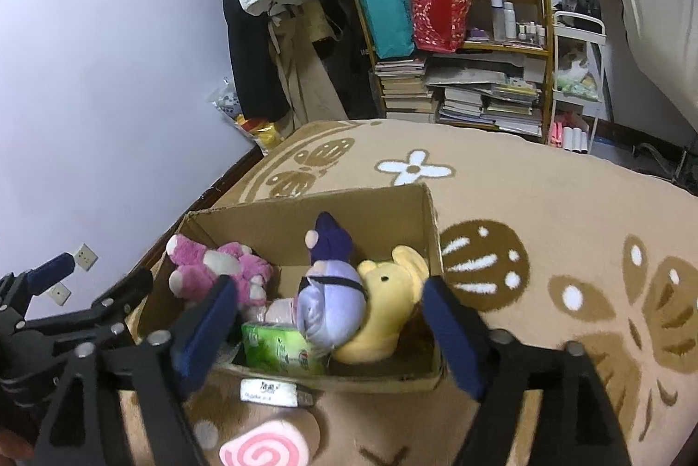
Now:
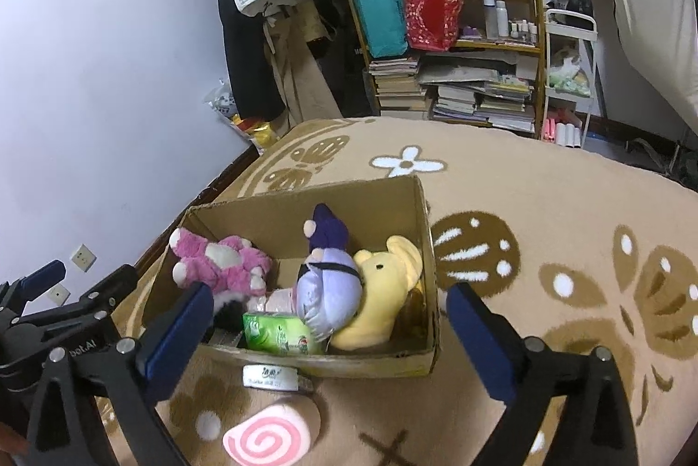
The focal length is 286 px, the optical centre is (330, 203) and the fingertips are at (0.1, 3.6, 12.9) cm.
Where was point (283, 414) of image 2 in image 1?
[281, 429]
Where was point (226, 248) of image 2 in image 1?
[225, 255]
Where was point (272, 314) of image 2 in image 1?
[272, 325]
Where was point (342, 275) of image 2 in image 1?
[344, 289]
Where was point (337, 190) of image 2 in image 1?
[341, 197]
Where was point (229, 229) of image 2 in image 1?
[229, 236]
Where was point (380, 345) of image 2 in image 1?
[384, 360]
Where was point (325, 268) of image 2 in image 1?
[327, 283]
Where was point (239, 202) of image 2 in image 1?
[239, 208]
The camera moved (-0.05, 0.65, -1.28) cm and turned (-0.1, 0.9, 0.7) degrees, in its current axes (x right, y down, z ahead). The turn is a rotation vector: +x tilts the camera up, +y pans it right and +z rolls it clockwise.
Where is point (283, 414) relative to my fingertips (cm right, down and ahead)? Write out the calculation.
In image 1: (281, 429)
Lens distortion: too large to triangulate
Depth by eye: about 16.9 cm
Right of the camera: about -3.6 cm
Down from the camera: about 15.8 cm
From the fingertips = (right, down, depth) - fingertips = (-3.6, 15.8, 16.9) - (0.1, 3.6, 12.9) = (-3.7, 12.2, 4.0) cm
Between the fingers? no
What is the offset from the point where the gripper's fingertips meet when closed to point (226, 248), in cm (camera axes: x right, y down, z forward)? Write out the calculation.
In image 1: (225, 255)
Lens distortion: small
With the camera's turn undone = (225, 255) rotated by (0.1, -0.9, -0.7) degrees = (221, 256)
Parallax in y = 256 - 248 = 8 px, too small to triangulate
Depth by eye: about 27.9 cm
Right of the camera: about -10.8 cm
Down from the camera: about 4.6 cm
From the fingertips = (right, down, depth) - fingertips = (-10.8, 4.6, 27.9) - (0.1, 3.6, 12.9) = (-10.9, 1.0, 15.0) cm
Between the fingers? no
